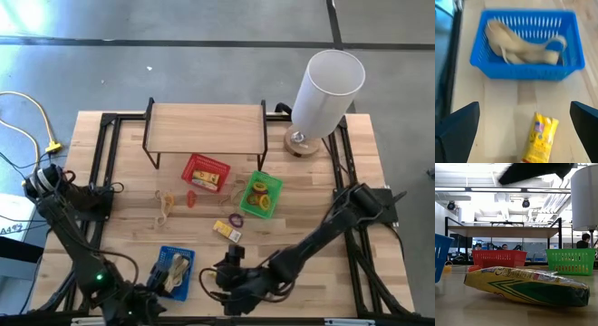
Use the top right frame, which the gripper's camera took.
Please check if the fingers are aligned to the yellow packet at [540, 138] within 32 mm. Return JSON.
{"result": false}
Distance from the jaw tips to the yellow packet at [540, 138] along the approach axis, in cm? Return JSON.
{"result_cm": 4.9}
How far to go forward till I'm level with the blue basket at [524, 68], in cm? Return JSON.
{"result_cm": 9.2}
